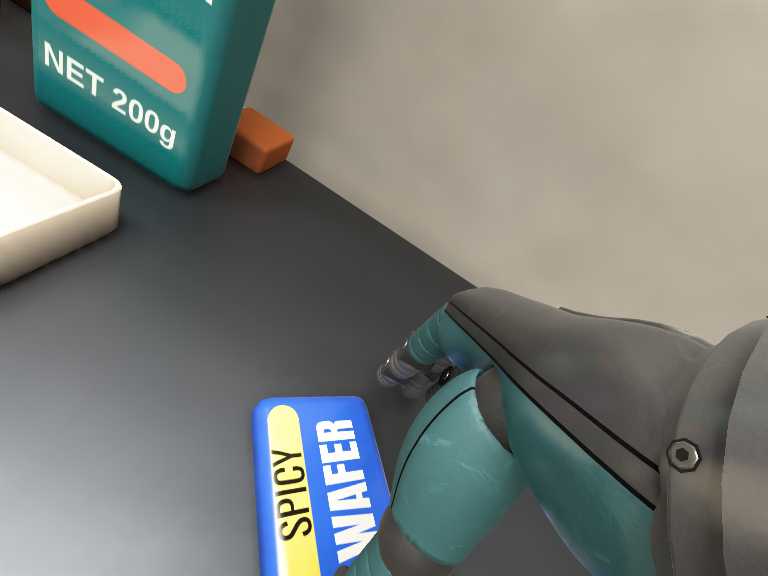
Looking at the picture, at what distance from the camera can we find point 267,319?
0.23 m

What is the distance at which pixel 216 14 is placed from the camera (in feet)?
0.64

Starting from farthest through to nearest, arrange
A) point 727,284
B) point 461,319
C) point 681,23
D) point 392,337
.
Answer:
point 727,284
point 681,23
point 392,337
point 461,319

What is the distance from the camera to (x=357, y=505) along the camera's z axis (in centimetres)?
16.5

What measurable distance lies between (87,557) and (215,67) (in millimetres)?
241

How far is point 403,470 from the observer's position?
0.303ft

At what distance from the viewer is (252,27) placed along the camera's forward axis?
220 millimetres

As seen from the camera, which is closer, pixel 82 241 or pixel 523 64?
pixel 82 241

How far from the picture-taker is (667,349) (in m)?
0.06

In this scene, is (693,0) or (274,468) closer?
(274,468)

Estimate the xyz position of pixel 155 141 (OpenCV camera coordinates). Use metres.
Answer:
(-0.155, -0.099, 0.244)

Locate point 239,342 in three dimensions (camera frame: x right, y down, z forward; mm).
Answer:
(-85, 32, 211)

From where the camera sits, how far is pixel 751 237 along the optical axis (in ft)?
1.28

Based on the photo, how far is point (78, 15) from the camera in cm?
21.1

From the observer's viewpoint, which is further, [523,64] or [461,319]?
[523,64]

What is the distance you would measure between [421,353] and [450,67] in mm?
331

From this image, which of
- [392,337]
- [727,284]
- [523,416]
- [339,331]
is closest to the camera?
[523,416]

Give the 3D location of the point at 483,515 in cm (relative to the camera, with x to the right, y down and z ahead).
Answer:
(2.3, 5.2, 8.3)

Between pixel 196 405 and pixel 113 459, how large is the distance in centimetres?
3.7

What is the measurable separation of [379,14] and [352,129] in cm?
11.2

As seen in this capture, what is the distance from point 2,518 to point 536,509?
270 millimetres

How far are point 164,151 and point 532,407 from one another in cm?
27.8

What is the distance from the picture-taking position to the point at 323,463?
0.558ft
